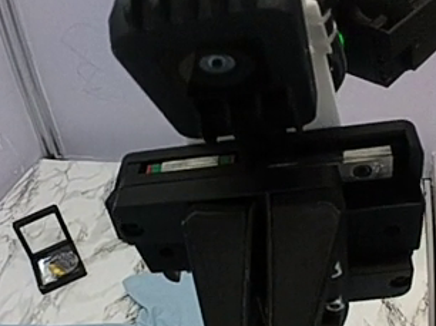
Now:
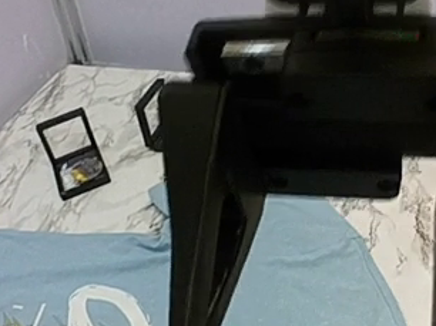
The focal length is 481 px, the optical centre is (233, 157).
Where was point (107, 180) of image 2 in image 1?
[83, 273]
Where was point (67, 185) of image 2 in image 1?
[46, 279]
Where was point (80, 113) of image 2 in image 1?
[53, 209]
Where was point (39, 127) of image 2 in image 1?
[15, 224]
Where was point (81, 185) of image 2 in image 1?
[59, 279]
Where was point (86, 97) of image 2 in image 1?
[59, 191]
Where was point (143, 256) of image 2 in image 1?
out of view
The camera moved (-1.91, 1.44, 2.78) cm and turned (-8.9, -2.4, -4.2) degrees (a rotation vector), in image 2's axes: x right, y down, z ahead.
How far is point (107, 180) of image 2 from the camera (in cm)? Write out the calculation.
Match in image 1: (83, 273)
Lens distortion: too large to triangulate
Depth by eye ≈ 60.7 cm
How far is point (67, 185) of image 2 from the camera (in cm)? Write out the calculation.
Match in image 1: (46, 279)
Lens distortion: too large to triangulate
Depth by eye ≈ 60.4 cm
